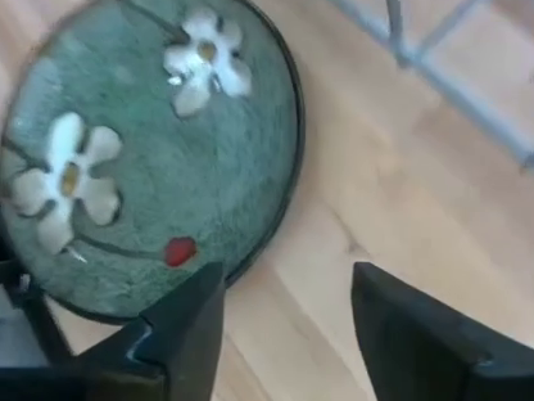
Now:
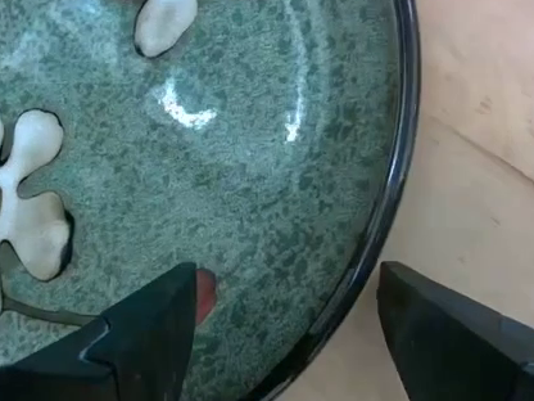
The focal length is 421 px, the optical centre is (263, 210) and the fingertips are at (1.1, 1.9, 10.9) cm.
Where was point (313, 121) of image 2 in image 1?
[254, 177]
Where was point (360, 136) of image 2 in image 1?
[270, 194]
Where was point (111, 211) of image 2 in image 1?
[144, 196]
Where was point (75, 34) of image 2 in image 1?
[137, 87]
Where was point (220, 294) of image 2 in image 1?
[197, 252]
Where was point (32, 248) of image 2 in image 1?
[95, 207]
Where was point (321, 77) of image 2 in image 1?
[262, 157]
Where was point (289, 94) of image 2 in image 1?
[246, 160]
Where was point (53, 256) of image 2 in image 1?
[108, 214]
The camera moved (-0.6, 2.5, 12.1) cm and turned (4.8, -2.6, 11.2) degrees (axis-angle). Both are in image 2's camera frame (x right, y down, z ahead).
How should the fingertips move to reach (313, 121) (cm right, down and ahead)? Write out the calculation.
In image 1: (254, 177)
Lens distortion: small
Corrected for the turn = (254, 177) rotated by (-4.8, 2.6, -11.2) degrees = (270, 213)
Shift in y = 213 - 121 = 92 px
Pixels from centre = 213 - 210 = 3 px
Depth = (focal length * move down - pixels from centre * move ahead) / shift = (421 * 2.5 - 3 * 12.1) / 92 = (1052.5 - 36.3) / 92 = 1016.2 / 92 = 11.0 cm
Right of the camera = (x - centre x) * depth / focal length = (313 - 263) * 11.0 / 421 = 1.3 cm
Down from the camera = (y - centre y) * depth / focal length = (121 - 210) * 11.0 / 421 = -2.3 cm
Offset = (right, down, depth) - fingertips = (1.3, -2.3, 11.0) - (1.1, 1.9, 10.9) = (0.2, -4.2, 0.1) cm
Between the fingers? no
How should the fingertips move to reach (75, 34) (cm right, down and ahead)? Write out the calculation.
In image 1: (137, 87)
Lens distortion: small
Corrected for the turn = (137, 87) rotated by (-4.8, 2.6, -11.2) degrees = (142, 150)
Shift in y = 150 - 34 = 116 px
Pixels from centre = 150 - 210 = -60 px
Depth = (focal length * move down - pixels from centre * move ahead) / shift = (421 * 2.5 - (-60) * 12.1) / 116 = (1052.5 - (-726)) / 116 = 1778.5 / 116 = 15.3 cm
Right of the camera = (x - centre x) * depth / focal length = (75 - 263) * 15.3 / 421 = -6.8 cm
Down from the camera = (y - centre y) * depth / focal length = (34 - 210) * 15.3 / 421 = -6.4 cm
Offset = (right, down, depth) - fingertips = (-6.8, -6.4, 15.3) - (1.1, 1.9, 10.9) = (-7.9, -8.3, 4.4) cm
Between the fingers? no
